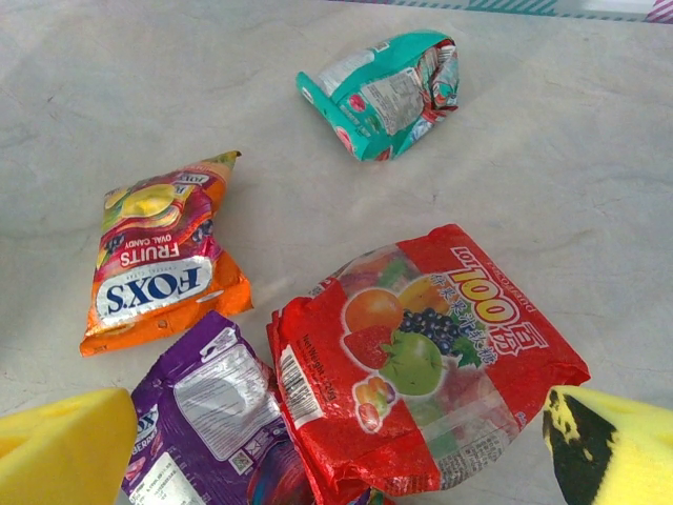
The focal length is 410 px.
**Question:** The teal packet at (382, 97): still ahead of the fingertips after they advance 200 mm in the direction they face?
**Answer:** Yes.

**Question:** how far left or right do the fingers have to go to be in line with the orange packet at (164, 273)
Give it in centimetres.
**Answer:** 13 cm to the left.

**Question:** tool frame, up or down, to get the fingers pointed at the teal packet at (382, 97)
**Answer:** Shift up.

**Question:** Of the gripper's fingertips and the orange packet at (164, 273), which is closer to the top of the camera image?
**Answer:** The orange packet at (164, 273) is nearer the top of the camera image than the gripper's fingertips.

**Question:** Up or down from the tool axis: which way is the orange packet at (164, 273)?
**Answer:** You'd move down.

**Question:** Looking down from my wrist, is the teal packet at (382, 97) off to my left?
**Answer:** No.

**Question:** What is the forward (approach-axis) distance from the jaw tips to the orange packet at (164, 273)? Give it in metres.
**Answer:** About 0.20 m along the axis.

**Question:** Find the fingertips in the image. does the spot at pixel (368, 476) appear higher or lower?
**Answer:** The spot at pixel (368, 476) is lower in the image.

